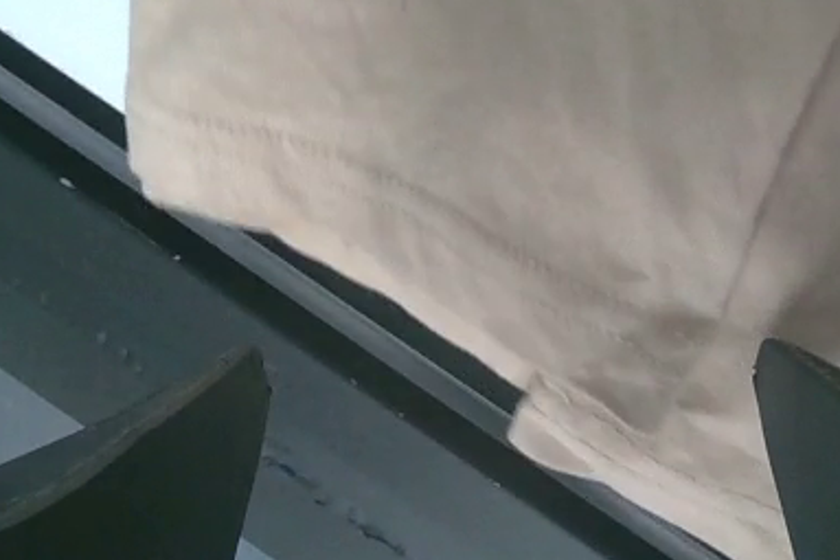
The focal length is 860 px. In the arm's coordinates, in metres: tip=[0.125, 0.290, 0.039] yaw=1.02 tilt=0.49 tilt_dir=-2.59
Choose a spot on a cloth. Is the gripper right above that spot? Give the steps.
Cloth: pixel (650, 49)
Going straight down, the gripper lands at: (578, 272)
Offset right in the image ≈ 0.009 m
Offset up in the image ≈ 0.048 m
Image right, in the arm's axes = (cos(yaw), sin(yaw)) = (cos(1.02), sin(1.02)) = (0.523, 0.852)
Image up, in the arm's axes = (-sin(yaw), cos(yaw)) = (-0.852, 0.523)
Move = offset right · image right + offset up · image up = 0.009 · (0.523, 0.852) + 0.048 · (-0.852, 0.523) = (-0.036, 0.033) m
Goal = tip + move = (0.125, 0.290) + (-0.036, 0.033) = (0.089, 0.323) m
Distance to move = √((-0.036)² + 0.033²) = 0.049 m
Lined up (within 0.02 m)? 0.049 ≥ 0.02, so no
